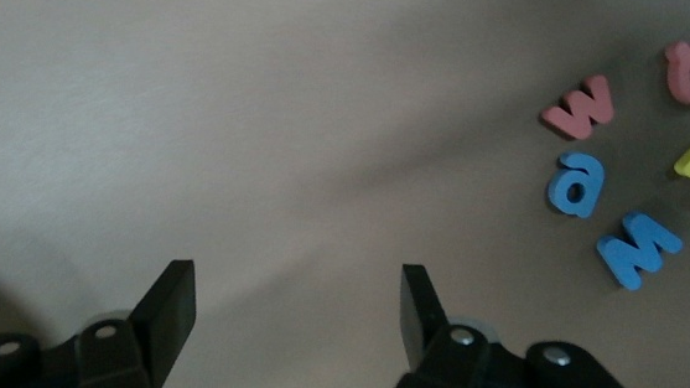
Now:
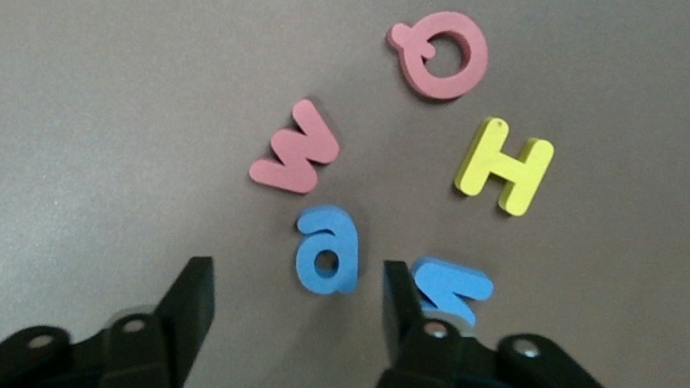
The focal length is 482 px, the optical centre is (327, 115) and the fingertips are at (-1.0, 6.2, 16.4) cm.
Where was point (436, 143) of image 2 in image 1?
[673, 134]
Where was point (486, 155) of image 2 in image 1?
out of view
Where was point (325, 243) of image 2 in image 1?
[579, 178]
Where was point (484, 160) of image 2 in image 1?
out of view
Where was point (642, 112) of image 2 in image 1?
out of view
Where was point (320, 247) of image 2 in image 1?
[575, 180]
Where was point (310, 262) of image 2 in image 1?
[565, 188]
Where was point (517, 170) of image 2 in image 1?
out of view
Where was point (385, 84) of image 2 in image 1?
[653, 82]
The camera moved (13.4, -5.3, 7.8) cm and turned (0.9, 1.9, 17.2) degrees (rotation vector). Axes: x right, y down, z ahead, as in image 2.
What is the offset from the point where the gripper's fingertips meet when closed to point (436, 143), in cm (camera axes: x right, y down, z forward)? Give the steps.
Same point in image 1: (673, 134)
Lens distortion: small
With the camera's turn undone = (673, 134) rotated by (-0.9, -1.9, -17.2) degrees = (641, 43)
Disparity in x = 641 - 436 = 205 px
Pixels from centre = 641 - 327 = 314 px
Depth = (focal length · move right - pixels from centre · move ahead) / disparity = (482 · 13.4 - 314 · 7.8) / 205 = (6458.8 - 2449.2) / 205 = 4009.6 / 205 = 19.6 cm
Right of the camera = (x - centre x) · depth / focal length = (436 - 327) · 19.6 / 482 = 4.4 cm
Down from the camera = (y - centre y) · depth / focal length = (143 - 115) · 19.6 / 482 = 1.1 cm
From the fingertips = (right, down, depth) - fingertips = (4.4, 1.1, 19.6) - (-1.0, 6.2, 16.4) = (5.4, -5.1, 3.2) cm
Would closing now pinch that exact spot? no
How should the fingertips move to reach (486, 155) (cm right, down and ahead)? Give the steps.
Same point in image 1: out of view, so can't triangulate
Depth by eye ≈ 18.6 cm
Right of the camera = (x - centre x) · depth / focal length = (486 - 327) · 18.6 / 482 = 6.1 cm
Down from the camera = (y - centre y) · depth / focal length = (155 - 115) · 18.6 / 482 = 1.5 cm
From the fingertips = (right, down, depth) - fingertips = (6.1, 1.5, 18.6) - (-1.0, 6.2, 16.4) = (7.1, -4.7, 2.2) cm
Would closing now pinch that exact spot? no
